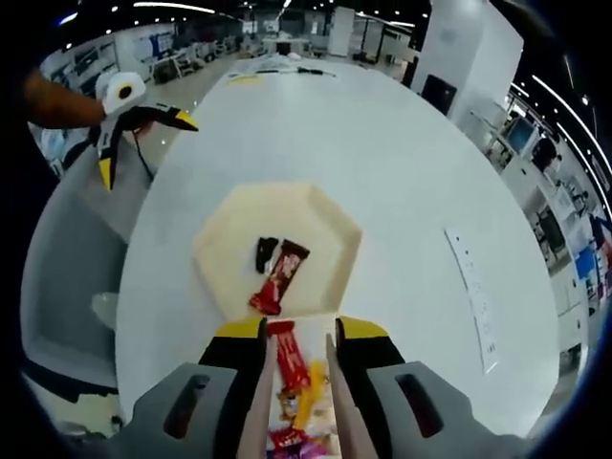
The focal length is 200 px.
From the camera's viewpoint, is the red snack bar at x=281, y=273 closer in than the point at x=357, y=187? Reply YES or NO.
YES
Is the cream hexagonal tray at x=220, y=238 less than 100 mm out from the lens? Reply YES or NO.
NO
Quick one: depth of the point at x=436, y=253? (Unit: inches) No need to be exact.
12
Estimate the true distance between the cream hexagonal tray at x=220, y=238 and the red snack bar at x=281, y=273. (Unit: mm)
102
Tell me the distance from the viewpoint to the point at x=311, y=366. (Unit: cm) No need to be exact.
19
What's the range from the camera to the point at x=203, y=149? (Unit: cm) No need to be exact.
39
